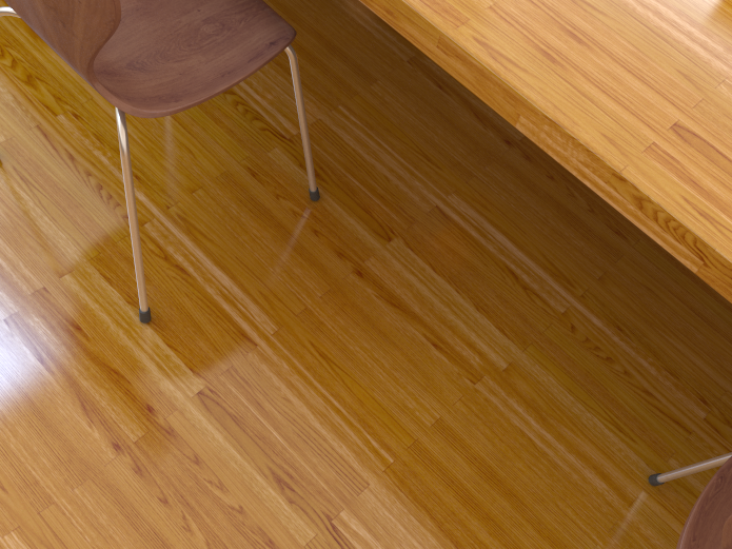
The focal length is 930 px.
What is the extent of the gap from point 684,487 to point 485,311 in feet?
1.33

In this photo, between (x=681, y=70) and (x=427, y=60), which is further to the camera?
(x=427, y=60)

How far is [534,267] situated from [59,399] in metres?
0.79

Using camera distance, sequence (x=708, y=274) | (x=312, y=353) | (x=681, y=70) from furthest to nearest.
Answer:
(x=312, y=353)
(x=681, y=70)
(x=708, y=274)

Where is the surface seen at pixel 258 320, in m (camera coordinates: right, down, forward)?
(-0.17, 0.07, 1.48)

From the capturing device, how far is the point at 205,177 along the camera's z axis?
1.61 metres

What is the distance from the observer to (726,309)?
1612mm

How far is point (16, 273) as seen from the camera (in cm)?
146

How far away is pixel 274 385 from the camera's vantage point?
143cm

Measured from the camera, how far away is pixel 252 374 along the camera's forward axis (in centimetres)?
143

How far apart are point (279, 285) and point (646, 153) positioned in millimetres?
718

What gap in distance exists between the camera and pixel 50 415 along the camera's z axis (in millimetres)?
1355

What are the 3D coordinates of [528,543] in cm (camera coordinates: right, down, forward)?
(23, 38, 136)

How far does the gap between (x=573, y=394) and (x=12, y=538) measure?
2.77 feet

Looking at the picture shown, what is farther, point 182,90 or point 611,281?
point 611,281

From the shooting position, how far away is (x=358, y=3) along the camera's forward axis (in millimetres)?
1877

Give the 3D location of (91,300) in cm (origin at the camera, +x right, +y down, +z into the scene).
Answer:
(-43, 4, 146)

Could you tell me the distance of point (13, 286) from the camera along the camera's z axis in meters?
1.45

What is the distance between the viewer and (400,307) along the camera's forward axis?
153 cm

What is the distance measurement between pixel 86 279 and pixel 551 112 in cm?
83

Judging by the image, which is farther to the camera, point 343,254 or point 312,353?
point 343,254

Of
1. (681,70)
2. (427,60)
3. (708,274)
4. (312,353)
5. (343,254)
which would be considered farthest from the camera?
(427,60)

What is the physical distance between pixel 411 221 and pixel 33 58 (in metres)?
0.75
